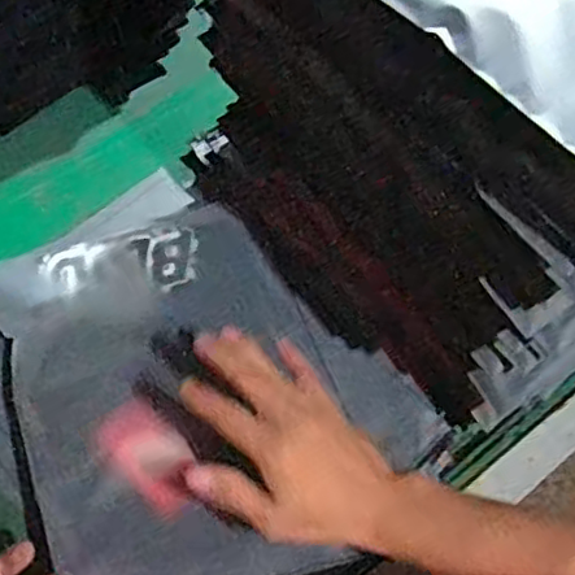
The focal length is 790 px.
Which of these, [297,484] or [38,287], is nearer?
[297,484]

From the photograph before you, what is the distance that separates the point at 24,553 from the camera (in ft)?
1.77

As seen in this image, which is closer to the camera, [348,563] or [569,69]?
[569,69]

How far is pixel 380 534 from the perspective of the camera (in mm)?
489

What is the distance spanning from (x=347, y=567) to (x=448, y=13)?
1.262ft

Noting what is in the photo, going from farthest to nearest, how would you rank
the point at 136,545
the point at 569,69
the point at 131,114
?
1. the point at 131,114
2. the point at 136,545
3. the point at 569,69

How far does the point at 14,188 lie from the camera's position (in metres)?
0.75

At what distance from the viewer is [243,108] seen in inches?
25.83

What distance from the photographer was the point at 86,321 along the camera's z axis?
63.9 centimetres

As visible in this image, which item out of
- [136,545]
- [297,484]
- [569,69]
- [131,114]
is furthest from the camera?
[131,114]

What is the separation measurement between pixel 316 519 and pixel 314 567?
102 mm

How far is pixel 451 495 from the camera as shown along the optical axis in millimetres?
505

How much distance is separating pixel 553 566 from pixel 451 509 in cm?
6.9

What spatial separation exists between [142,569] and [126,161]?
1.263 ft

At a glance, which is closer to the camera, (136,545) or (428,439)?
(136,545)

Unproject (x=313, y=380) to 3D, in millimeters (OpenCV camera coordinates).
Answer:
(18, 66, 558)

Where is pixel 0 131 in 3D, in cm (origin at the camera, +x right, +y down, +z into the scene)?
(-26.8, -14.6, 73.3)

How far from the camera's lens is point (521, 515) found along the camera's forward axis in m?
0.49

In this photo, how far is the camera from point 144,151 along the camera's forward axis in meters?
0.76

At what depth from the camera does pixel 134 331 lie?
632 mm

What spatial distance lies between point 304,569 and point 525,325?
0.24 m

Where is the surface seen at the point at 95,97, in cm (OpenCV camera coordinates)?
(-18.7, -18.5, 76.7)

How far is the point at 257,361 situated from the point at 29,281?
23.8 cm
